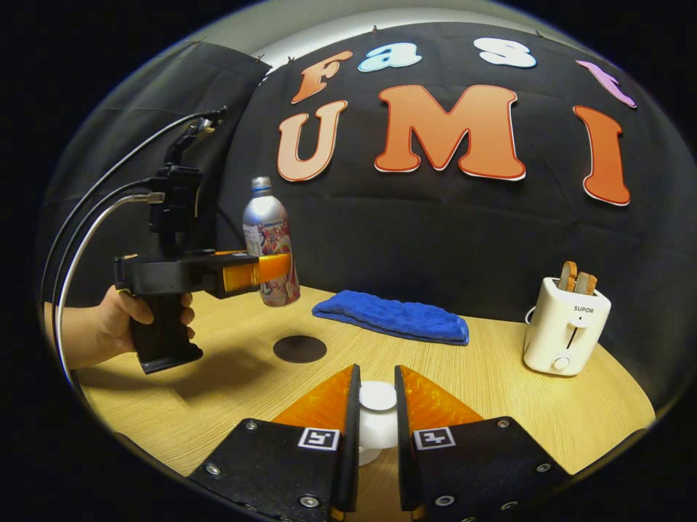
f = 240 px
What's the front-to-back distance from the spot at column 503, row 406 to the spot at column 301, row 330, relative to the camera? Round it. 0.26 m
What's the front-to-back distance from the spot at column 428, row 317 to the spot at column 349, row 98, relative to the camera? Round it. 0.08 m
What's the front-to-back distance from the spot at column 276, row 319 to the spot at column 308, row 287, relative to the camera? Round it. 0.26 m
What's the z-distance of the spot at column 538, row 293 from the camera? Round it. 0.42 m
